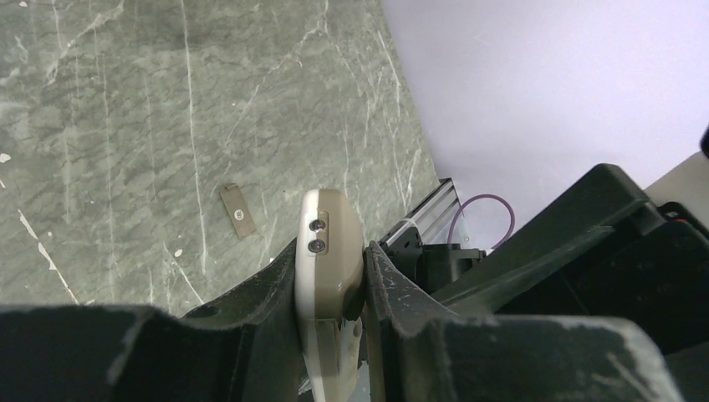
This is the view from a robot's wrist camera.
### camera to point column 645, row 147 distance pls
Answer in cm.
54.8 cm

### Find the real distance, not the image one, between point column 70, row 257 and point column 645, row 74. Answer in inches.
28.2 in

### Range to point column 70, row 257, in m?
0.277 m

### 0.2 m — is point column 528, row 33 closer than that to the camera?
No

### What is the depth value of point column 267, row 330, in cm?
7.2 cm

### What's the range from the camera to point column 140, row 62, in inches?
13.1 in

